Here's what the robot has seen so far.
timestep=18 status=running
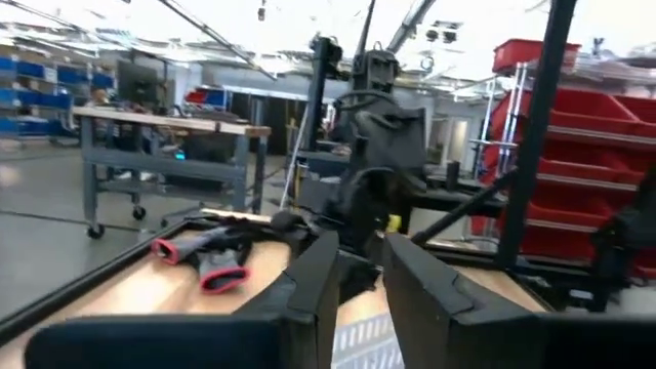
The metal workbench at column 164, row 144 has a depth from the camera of 2.7 m.
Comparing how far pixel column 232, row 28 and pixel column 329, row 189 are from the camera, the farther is pixel column 232, row 28.
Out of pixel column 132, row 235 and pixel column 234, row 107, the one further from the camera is pixel column 234, row 107.
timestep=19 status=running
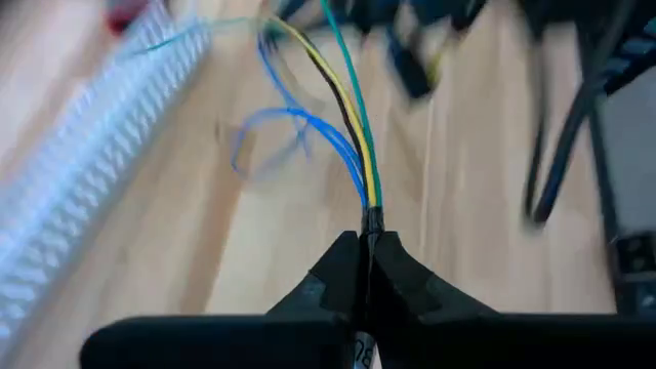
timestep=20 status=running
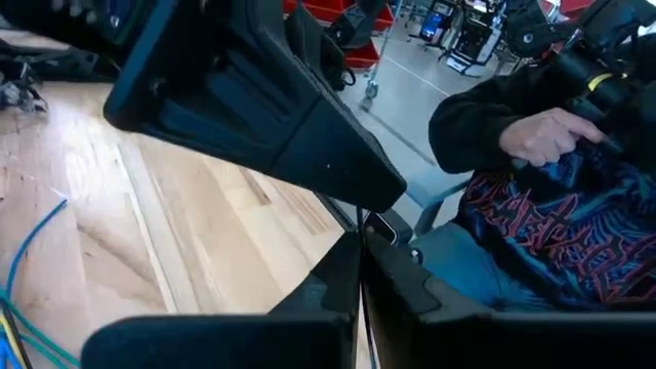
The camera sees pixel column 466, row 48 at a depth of 3.7 m.
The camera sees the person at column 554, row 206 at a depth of 0.5 m.
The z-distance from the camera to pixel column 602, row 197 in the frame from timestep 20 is 0.4 m.
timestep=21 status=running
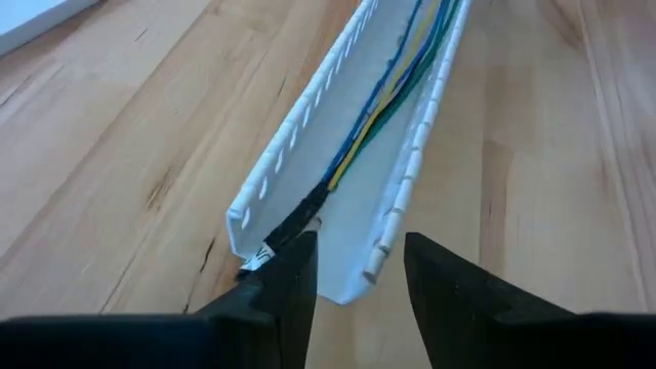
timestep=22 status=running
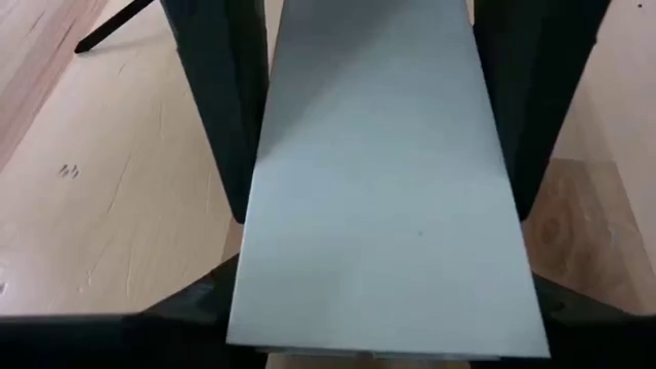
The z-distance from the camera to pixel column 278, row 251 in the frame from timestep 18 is 0.7 m.
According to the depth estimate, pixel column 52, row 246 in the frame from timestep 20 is 0.3 m from the camera.
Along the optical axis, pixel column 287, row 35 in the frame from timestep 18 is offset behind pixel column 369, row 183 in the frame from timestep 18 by 3.9 m.
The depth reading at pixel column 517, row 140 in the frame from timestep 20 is 0.4 m.
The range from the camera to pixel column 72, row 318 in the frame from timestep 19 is 0.3 m.
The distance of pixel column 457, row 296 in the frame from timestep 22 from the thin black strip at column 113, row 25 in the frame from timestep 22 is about 0.2 m.
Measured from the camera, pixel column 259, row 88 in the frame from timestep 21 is 0.2 m away.
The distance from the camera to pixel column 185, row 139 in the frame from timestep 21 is 0.2 m.
